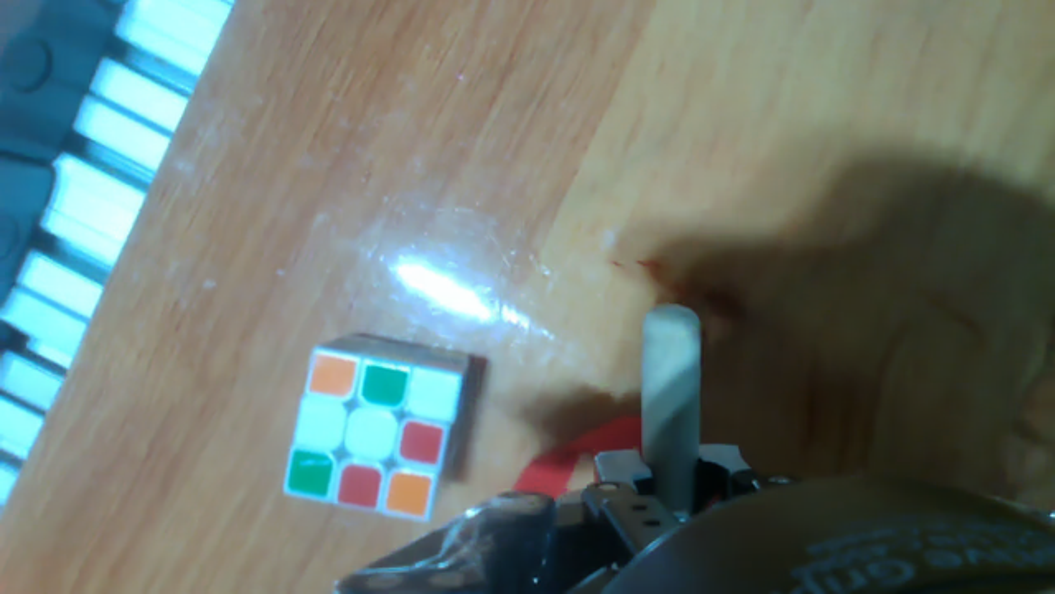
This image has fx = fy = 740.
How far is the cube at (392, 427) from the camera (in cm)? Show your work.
True size ≈ 5.5 cm
Edge pixels: (298, 409), (449, 439)
Size in the image = √((449 - 298)² + (439 - 409)²) = 154 px
Distance = focal length · true size / size in the image = 740 · 5.5 / 154 = 26.4 cm
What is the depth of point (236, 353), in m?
0.328
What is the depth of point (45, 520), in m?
0.330
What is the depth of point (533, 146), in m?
0.325
